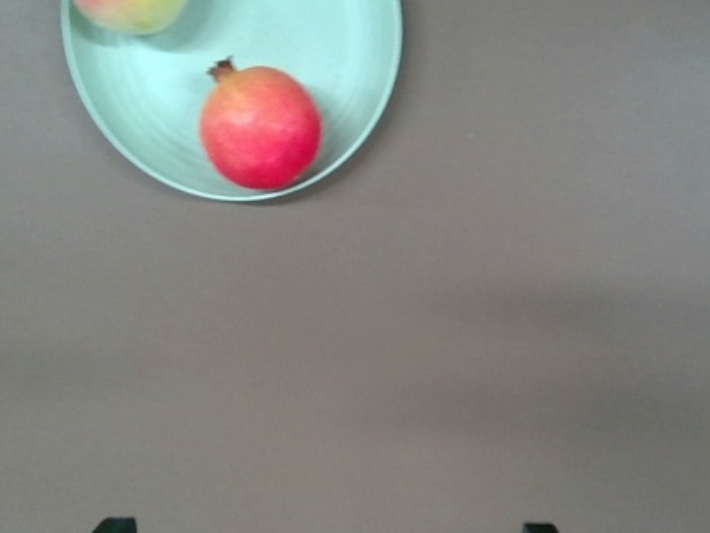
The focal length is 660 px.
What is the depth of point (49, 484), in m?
0.537
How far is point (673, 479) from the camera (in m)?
0.544
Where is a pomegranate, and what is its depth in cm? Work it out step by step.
Location: (260, 123)
Endpoints: (202, 115), (319, 139)
Span in the image = √((319 - 202)² + (139 - 115)²) = 119 px
Real span ≈ 7.6 cm
Distance = focal length × real span / span in the image = 660 × 7.6 / 119 = 42.2 cm
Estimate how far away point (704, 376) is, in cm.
52.5
